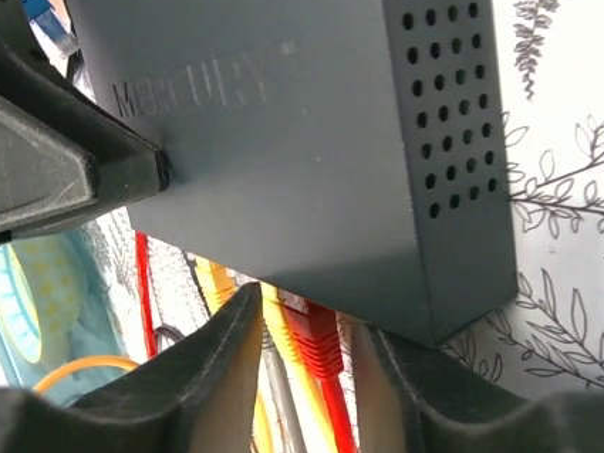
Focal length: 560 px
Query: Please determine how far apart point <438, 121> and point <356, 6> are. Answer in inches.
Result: about 0.9 in
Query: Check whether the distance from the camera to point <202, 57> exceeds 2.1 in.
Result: yes
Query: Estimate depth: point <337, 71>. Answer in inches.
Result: about 3.7 in
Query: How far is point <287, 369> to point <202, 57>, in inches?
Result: about 4.7 in
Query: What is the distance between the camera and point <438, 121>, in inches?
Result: about 3.5 in
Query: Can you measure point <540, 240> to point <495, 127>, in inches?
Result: about 0.9 in
